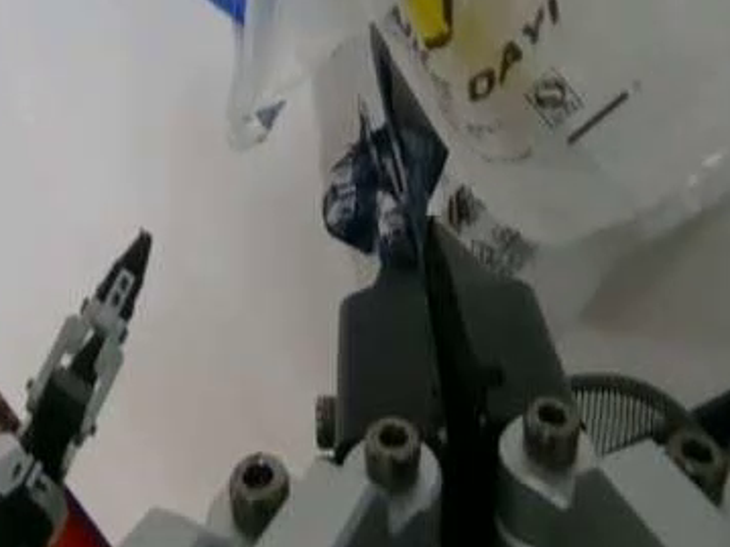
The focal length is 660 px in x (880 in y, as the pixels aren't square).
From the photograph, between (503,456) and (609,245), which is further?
(609,245)

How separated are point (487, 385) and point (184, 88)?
1.996ft

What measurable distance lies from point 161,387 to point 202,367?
75mm

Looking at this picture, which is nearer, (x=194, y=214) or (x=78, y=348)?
(x=78, y=348)

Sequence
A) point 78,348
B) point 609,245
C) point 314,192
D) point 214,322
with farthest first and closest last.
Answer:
point 214,322
point 314,192
point 609,245
point 78,348

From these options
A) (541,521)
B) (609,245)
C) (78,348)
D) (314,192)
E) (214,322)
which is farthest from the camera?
(214,322)

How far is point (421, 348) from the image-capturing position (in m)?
0.11

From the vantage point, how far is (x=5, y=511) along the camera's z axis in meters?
0.36

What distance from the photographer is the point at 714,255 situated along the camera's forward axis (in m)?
0.54

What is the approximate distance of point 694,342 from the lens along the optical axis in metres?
0.57

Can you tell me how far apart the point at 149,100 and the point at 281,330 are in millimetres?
228

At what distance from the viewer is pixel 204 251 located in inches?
28.52

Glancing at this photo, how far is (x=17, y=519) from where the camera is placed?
363mm

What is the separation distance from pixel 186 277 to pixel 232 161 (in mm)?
137

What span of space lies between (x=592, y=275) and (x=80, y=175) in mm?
551

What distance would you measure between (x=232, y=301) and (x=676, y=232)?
0.45 meters

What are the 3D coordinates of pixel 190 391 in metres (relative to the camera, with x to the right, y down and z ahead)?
(-0.216, 0.108, 0.813)

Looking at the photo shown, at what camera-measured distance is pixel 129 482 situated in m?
0.92

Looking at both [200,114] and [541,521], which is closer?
[541,521]

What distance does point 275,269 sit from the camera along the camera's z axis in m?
0.70

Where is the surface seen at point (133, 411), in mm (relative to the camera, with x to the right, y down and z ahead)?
(-303, 135, 860)

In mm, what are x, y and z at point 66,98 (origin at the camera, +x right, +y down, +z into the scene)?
(-324, -142, 705)

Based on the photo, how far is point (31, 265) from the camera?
2.676ft
